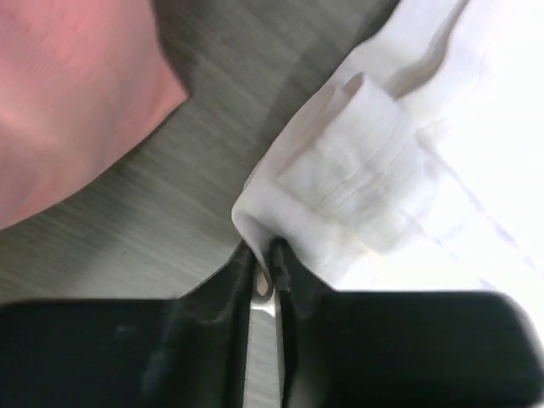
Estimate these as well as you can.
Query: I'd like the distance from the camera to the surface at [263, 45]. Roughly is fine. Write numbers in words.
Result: five inches
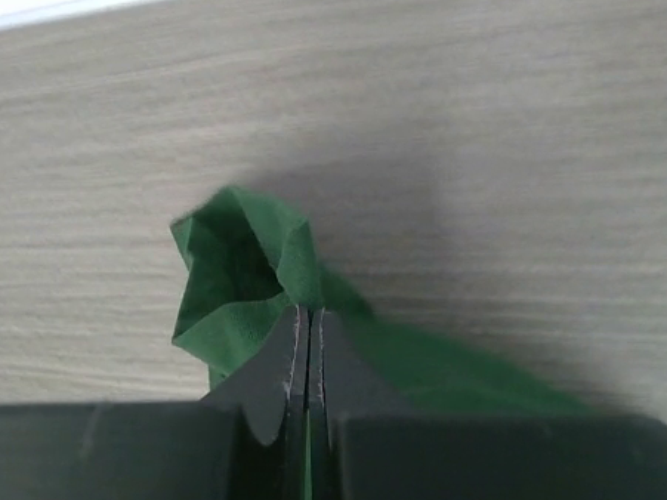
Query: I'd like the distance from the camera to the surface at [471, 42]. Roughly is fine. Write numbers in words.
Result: ten inches
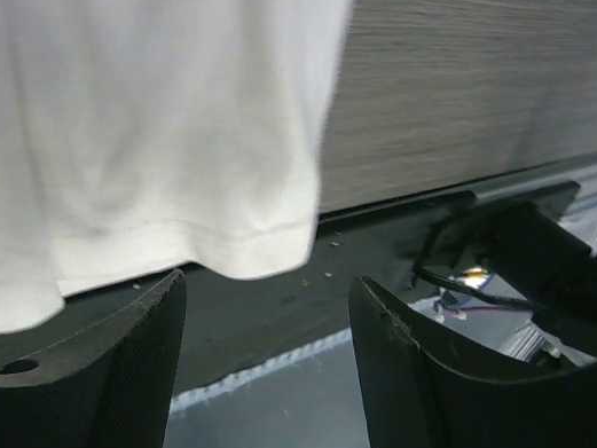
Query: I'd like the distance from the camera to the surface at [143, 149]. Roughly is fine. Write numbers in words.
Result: seven inches
